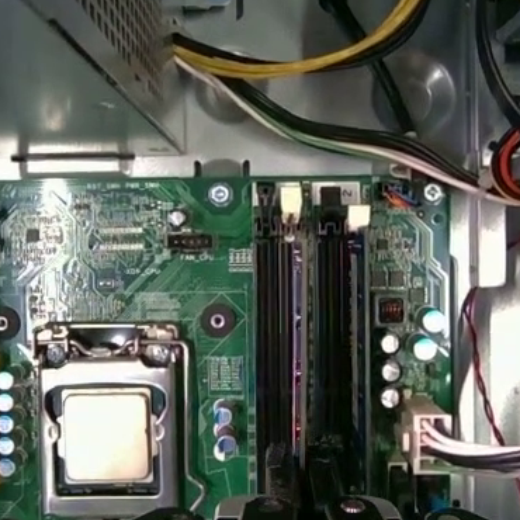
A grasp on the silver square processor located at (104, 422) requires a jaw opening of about 3.0 cm.
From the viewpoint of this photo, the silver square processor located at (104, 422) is 18.8 cm away.
